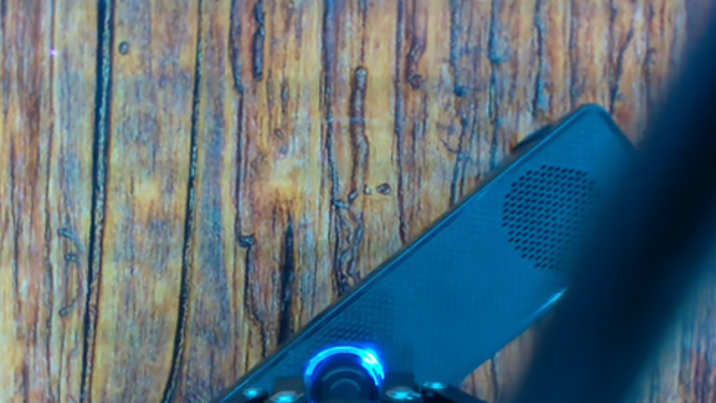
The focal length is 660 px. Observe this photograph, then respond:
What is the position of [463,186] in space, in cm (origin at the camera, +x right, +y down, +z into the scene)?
(5.3, -0.8, 33.5)

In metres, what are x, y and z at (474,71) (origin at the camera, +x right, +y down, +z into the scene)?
(0.057, -0.064, 0.329)

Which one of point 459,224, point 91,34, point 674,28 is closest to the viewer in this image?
point 459,224

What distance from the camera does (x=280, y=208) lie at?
1.079 feet

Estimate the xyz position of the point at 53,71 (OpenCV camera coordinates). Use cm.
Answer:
(-14.4, -6.1, 31.4)

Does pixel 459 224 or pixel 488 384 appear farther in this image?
pixel 488 384

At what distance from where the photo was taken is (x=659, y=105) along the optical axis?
334 millimetres

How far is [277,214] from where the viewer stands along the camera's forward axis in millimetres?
329

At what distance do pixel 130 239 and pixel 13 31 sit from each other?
0.11m

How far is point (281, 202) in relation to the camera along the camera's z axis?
32.9 cm

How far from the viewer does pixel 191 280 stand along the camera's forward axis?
0.33 meters

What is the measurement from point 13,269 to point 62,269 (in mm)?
23

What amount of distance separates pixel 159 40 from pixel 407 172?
13.5cm

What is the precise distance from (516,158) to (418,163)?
0.207 ft

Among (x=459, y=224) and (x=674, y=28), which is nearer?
(x=459, y=224)

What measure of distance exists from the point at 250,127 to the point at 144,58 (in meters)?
0.06

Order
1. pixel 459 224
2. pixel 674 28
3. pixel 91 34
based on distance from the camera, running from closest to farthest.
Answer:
1. pixel 459 224
2. pixel 91 34
3. pixel 674 28

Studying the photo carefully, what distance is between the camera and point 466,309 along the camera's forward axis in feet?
0.93

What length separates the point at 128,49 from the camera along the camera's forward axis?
1.036 feet

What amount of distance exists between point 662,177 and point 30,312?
0.32m

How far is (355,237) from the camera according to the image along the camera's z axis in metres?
0.33

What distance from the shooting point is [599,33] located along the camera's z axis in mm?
334

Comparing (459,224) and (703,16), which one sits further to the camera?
(703,16)
